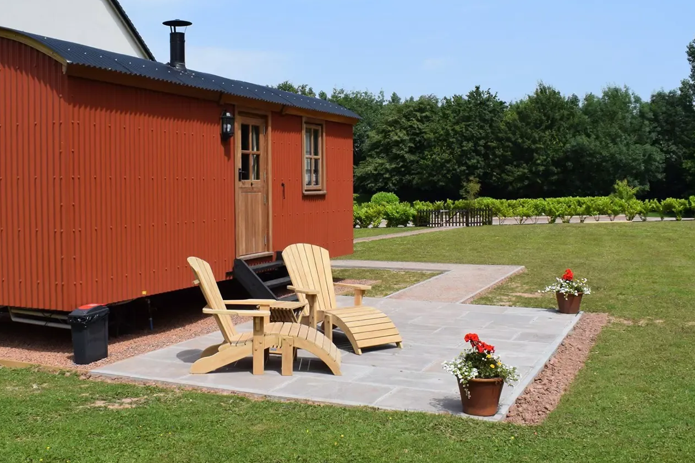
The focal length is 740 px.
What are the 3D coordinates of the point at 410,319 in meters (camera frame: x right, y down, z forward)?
(0.83, 1.16, 9.85)

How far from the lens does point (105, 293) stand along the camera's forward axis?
7.90m

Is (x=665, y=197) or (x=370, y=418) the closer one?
(x=370, y=418)

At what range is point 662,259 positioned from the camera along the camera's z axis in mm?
17194

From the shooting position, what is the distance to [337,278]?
14.8 m

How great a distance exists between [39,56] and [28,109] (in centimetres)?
56

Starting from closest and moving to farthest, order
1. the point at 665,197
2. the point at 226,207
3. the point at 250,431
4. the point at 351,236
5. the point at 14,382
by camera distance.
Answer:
the point at 250,431 → the point at 14,382 → the point at 226,207 → the point at 351,236 → the point at 665,197

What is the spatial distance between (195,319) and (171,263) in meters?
1.40

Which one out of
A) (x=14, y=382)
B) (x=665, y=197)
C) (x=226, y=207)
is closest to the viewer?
(x=14, y=382)

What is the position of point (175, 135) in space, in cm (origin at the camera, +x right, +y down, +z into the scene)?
(-214, -119, 901)

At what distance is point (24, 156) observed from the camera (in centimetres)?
761

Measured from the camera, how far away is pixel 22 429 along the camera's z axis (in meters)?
5.12

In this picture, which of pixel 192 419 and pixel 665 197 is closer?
pixel 192 419

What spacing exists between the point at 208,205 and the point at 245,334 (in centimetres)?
288

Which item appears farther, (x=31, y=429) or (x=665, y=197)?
(x=665, y=197)

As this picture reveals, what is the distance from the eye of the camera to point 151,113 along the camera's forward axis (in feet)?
28.0

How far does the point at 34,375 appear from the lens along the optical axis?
683cm

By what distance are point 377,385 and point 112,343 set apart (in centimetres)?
359

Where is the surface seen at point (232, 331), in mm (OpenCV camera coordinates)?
(-1110, 966, 7064)

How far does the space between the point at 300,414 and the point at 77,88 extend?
423 cm

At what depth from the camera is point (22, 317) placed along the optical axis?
27.6 ft

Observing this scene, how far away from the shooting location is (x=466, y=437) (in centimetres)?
503

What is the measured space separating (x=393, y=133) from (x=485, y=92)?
280 inches
